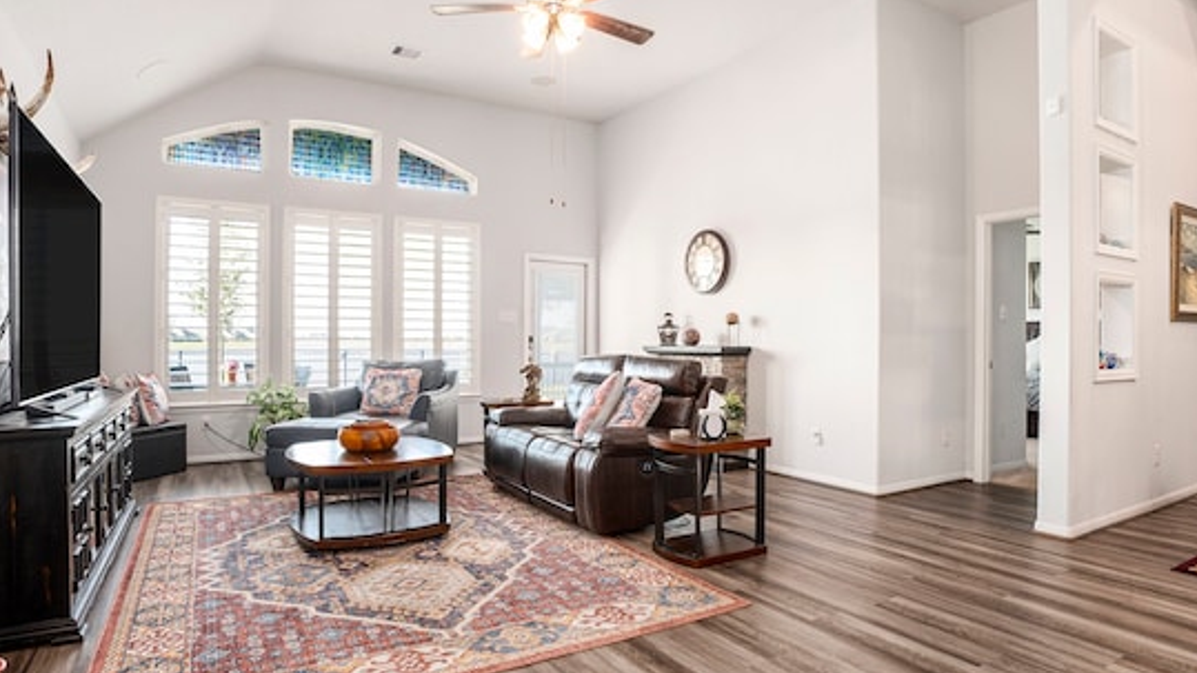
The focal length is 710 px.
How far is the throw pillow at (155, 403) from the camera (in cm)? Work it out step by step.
Endpoints: (151, 374), (154, 425)
True span ≈ 41.4 cm
Apparent span = sqrt((154 - 151)^2 + (425 - 374)^2) = 51 px
Distance from the camera = focal length * true span / apparent span = 710 * 41.4 / 51 = 576.4 cm
